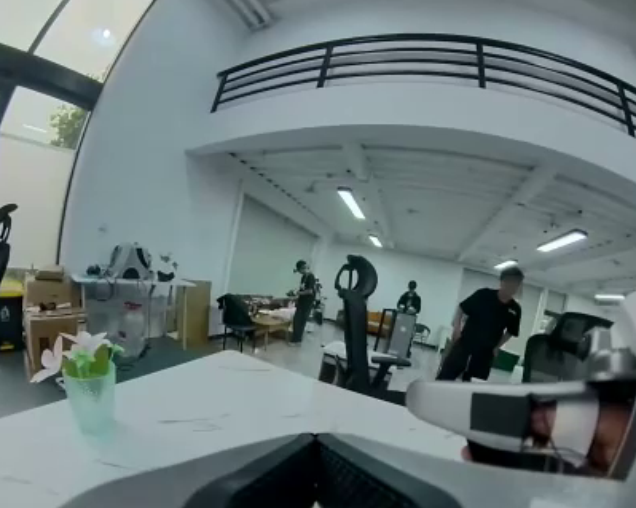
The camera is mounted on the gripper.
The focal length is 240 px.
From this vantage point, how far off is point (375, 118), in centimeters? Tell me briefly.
From where the picture was taken, point (375, 118) is about 185.3 cm away.
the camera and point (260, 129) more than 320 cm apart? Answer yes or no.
No.
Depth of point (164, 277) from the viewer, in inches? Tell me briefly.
In camera coordinates, point (164, 277) has a depth of 85.9 in.
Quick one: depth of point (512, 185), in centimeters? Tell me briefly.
The range from the camera to point (512, 185) is 233.1 cm.
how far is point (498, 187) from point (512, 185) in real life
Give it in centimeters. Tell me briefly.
From point (512, 185) to point (498, 187) it is 17.6 cm.
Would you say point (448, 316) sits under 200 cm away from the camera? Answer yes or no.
No.
